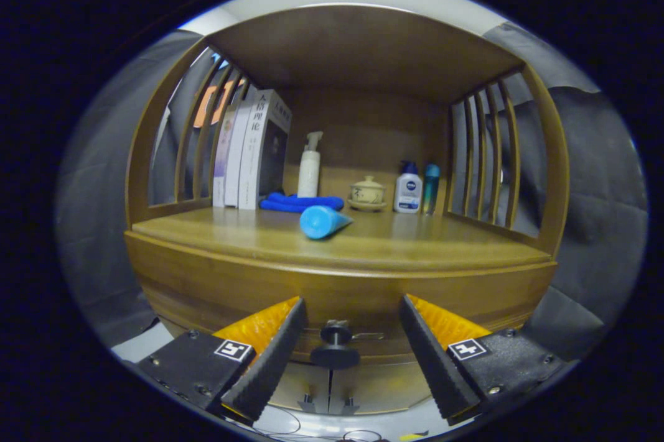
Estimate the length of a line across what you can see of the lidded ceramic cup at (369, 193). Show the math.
Physical span ~ 6.9 cm
Opposite edges: (350, 193), (384, 193)
Apparent span = 384 - 350 = 34 px
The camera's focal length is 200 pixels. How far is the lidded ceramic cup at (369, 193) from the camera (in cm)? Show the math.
Distance = focal length * physical span / apparent span = 200 * 6.9 / 34 = 40.6 cm
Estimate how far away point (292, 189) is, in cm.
45.8
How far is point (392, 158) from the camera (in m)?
0.461
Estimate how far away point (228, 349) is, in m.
0.057
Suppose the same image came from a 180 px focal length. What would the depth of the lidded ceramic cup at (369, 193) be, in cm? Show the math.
Distance = focal length * physical span / apparent span = 180 * 6.9 / 34 = 36.5 cm
